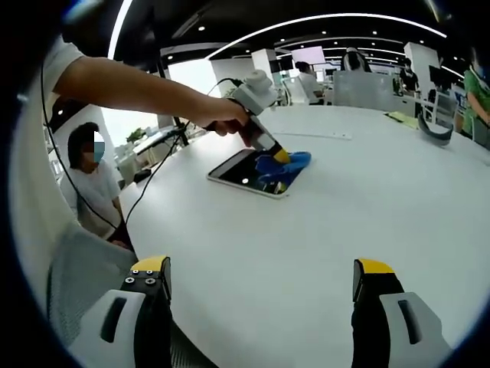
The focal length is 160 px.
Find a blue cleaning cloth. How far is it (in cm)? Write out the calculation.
Location: (272, 170)
Edges: (258, 171), (304, 167)
Apparent size = √((304 - 258)² + (171 - 167)²) = 46 px
Actual size ≈ 9.8 cm
Depth = focal length × actual size / apparent size = 160 × 9.8 / 46 = 34.1 cm
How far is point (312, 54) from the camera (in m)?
2.121
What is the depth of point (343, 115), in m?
0.651
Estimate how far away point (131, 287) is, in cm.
5.5
